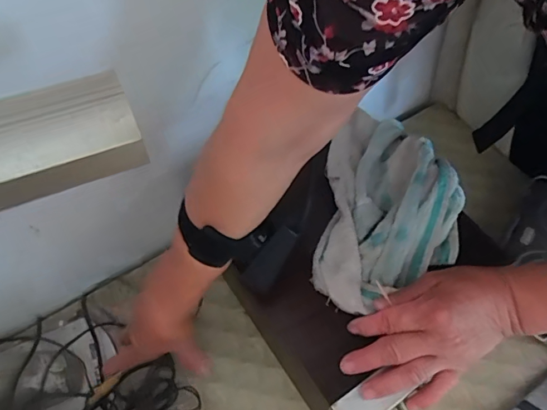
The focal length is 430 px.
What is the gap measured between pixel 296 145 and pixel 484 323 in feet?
0.69

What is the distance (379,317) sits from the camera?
36.2 centimetres

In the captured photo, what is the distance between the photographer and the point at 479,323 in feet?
1.13

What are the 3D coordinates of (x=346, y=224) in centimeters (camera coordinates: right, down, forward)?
(6.8, 1.8, 40.1)

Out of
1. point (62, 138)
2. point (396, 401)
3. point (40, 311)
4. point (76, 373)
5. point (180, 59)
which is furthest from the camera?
point (40, 311)

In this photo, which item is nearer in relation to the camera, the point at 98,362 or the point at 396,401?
the point at 396,401

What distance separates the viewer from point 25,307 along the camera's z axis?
0.53m

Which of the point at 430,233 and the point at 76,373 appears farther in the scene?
the point at 76,373

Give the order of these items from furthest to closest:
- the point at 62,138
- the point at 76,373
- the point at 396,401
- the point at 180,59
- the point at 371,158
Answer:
the point at 76,373, the point at 371,158, the point at 180,59, the point at 396,401, the point at 62,138

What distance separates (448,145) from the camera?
0.68 metres

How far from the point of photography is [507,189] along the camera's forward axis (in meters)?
0.63

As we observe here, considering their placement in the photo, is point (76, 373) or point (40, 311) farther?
point (40, 311)

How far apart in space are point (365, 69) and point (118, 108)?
130 mm

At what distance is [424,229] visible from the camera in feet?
1.31

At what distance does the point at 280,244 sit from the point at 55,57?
0.23 meters

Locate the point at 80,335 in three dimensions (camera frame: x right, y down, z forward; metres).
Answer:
(-0.225, 0.152, 0.508)

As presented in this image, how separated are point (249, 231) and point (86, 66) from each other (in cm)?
18.8

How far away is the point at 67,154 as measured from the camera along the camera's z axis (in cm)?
20.5

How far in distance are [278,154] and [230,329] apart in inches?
12.37

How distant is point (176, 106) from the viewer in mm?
430

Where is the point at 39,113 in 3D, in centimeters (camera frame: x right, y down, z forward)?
(-11.3, -4.4, 21.0)

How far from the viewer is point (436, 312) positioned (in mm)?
336

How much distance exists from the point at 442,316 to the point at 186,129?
0.30m
